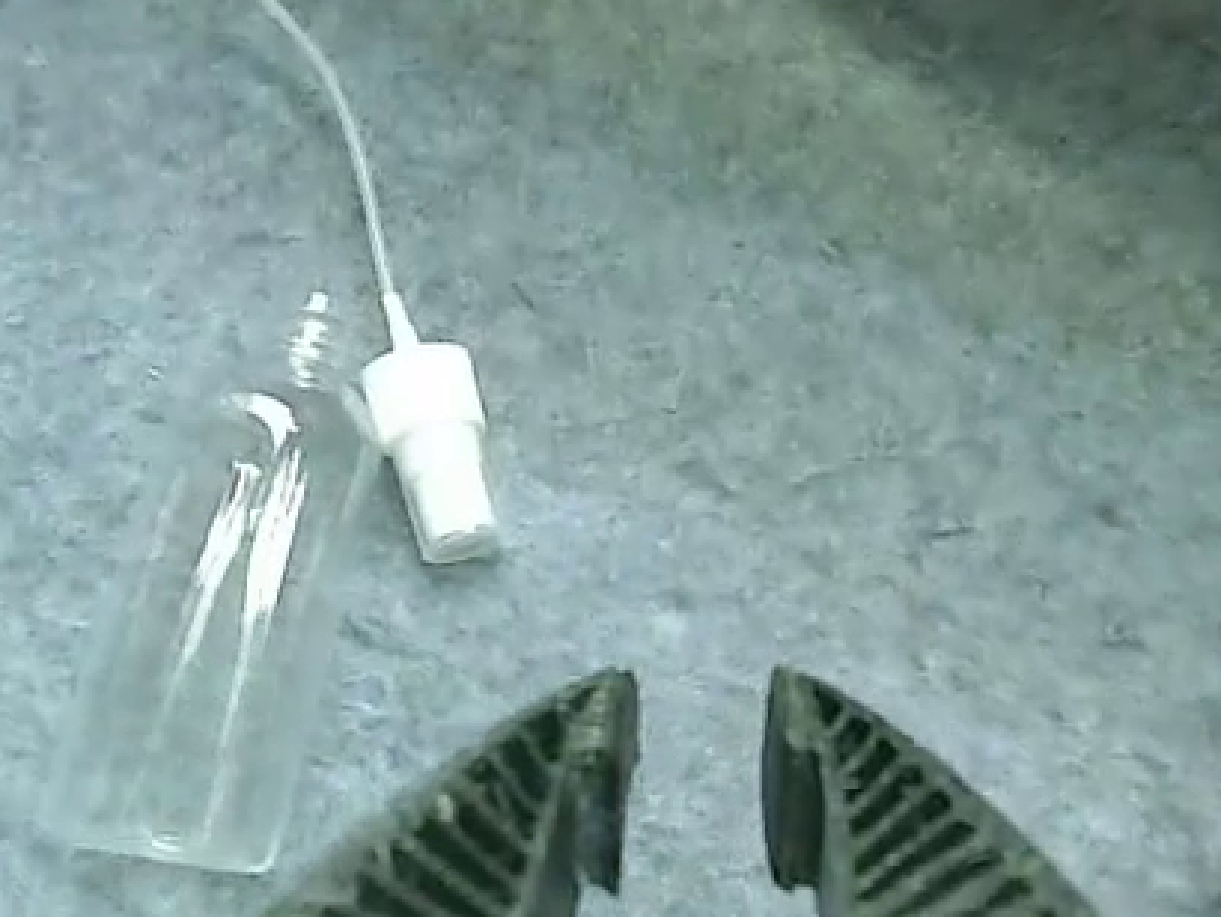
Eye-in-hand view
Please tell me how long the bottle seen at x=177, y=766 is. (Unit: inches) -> around 4.8 inches
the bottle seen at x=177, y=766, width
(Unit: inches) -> around 1.6 inches
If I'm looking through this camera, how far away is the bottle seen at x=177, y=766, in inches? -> around 10.5 inches
